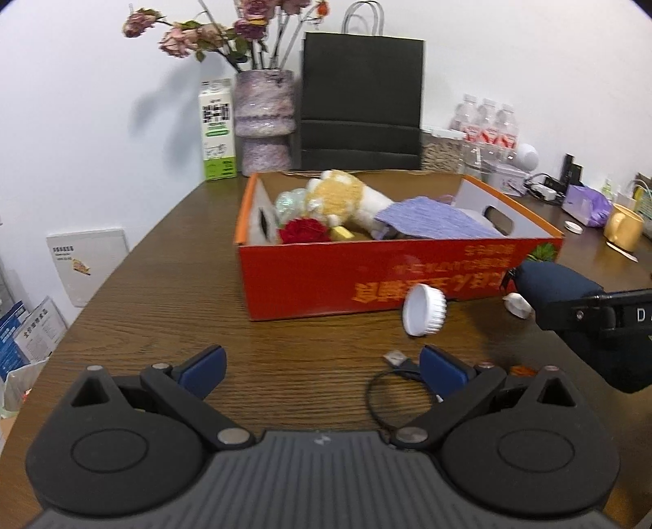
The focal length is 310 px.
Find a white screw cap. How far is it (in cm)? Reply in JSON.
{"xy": [423, 311], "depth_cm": 22.4}
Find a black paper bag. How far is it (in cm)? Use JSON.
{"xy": [360, 102], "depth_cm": 56.0}
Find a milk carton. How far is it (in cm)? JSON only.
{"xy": [218, 130], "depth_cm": 59.4}
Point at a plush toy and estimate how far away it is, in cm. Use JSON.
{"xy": [338, 195], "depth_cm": 33.2}
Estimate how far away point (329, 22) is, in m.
0.54
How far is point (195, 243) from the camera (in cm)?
37.7
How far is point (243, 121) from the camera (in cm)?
57.4
